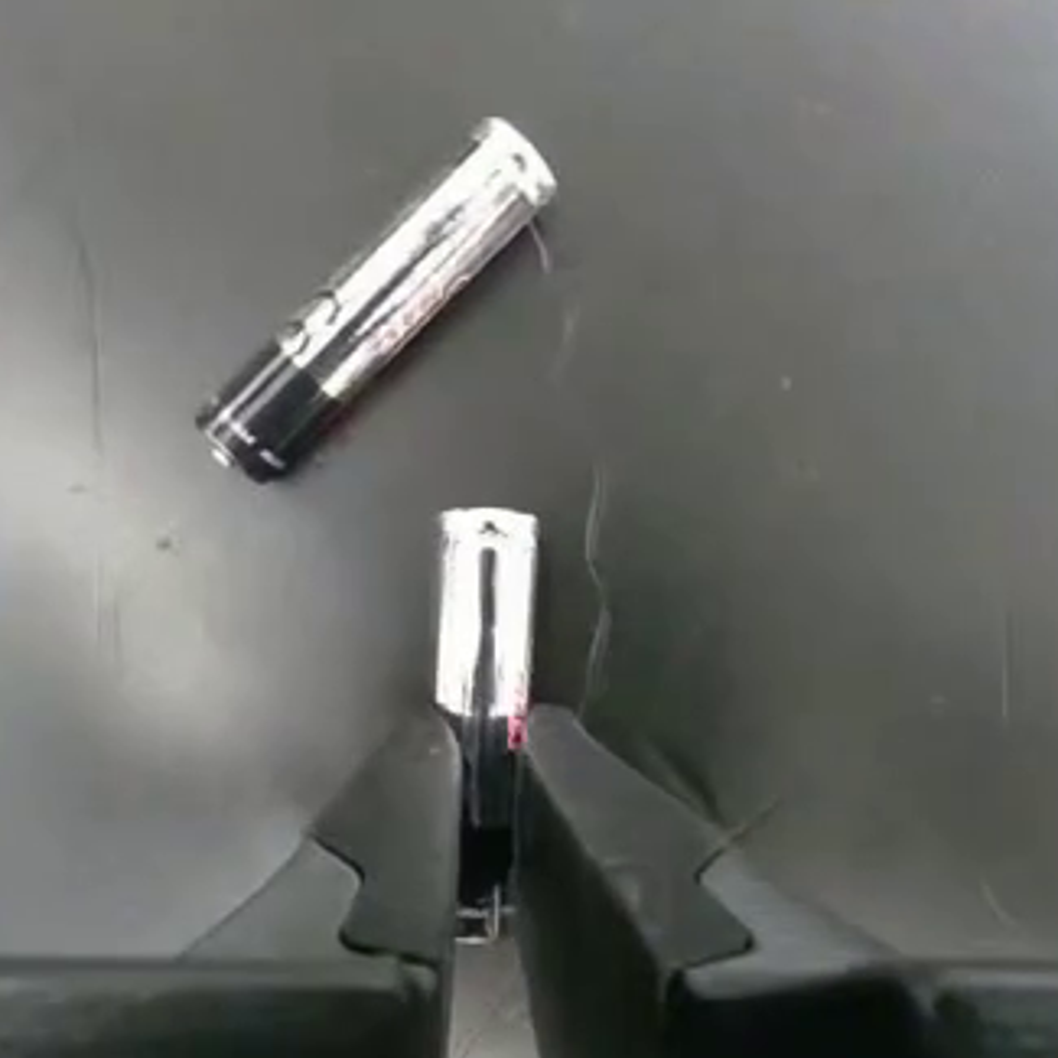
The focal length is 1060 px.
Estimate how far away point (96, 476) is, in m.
0.11
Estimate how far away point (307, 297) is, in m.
0.11
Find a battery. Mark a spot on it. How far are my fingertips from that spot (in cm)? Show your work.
Where the fingertips would meet: at (485, 770), depth ≈ 11.0 cm
Battery: at (346, 333), depth ≈ 10.4 cm
Forward = object depth − fingertip depth = 10.4 − 11.0 = -0.6 cm
Right of the fingertips ≈ -1.4 cm
Down from the fingertips ≈ -4.4 cm
Distance = √(forward² + right² + down²) = √((-0.6)² + (-1.4)² + (-4.4)²) = 4.7 cm
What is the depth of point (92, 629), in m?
0.11
